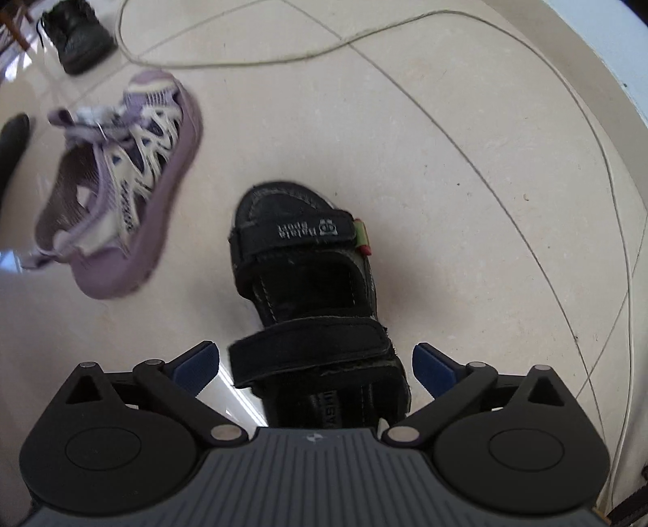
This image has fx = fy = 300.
Pixel (317, 436) appears at a camera distance of 5.4 centimetres.
Pixel (204, 191) has a depth from the camera of 20.1 centimetres.
distance from pixel (317, 436) to pixel (476, 194) is roughly 23.1 centimetres
